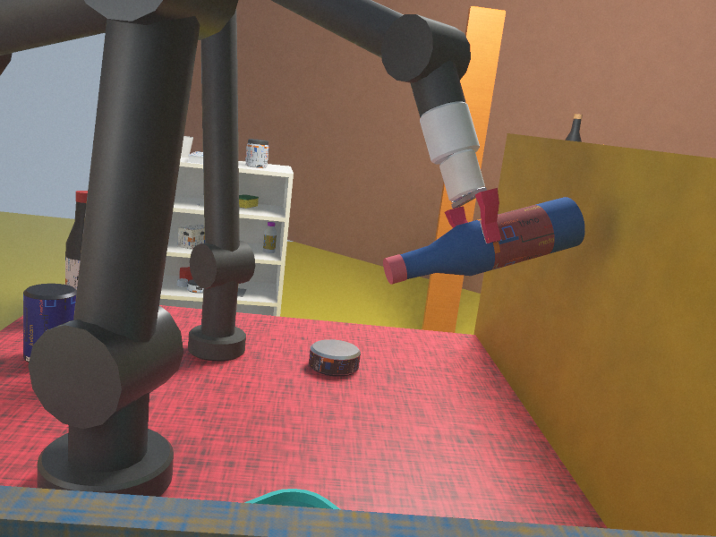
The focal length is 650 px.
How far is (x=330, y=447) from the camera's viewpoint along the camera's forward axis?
32.63 inches

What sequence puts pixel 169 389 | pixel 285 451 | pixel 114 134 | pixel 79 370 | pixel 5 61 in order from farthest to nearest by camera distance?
pixel 169 389 → pixel 285 451 → pixel 5 61 → pixel 79 370 → pixel 114 134

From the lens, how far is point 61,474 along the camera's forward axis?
64.4 cm

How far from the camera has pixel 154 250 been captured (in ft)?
2.03

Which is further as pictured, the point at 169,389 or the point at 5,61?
the point at 169,389

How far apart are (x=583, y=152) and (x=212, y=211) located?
1.843 feet

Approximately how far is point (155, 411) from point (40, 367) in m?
0.26

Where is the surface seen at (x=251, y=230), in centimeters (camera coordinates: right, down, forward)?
(-44.3, -15.9, 269.9)

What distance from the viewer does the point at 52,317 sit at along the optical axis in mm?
943

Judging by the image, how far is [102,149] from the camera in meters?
0.58

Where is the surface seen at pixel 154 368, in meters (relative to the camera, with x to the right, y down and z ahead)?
(-0.206, 0.101, 0.655)

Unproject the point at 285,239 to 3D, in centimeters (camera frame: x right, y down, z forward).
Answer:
(-27.5, -11.0, 243.7)

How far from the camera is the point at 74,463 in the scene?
660 mm

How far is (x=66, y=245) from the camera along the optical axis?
3.701 feet

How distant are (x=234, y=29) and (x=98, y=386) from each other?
62.2cm

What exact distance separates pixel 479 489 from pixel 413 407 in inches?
8.47

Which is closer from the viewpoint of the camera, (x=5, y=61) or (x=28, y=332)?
(x=5, y=61)

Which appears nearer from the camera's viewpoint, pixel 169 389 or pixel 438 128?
pixel 438 128

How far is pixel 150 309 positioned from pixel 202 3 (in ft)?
0.95

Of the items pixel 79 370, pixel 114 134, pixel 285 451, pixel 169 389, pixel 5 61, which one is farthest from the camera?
pixel 169 389

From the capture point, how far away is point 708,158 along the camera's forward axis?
60.7 cm

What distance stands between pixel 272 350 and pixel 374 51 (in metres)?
0.56

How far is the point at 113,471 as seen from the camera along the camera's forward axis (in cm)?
66.0
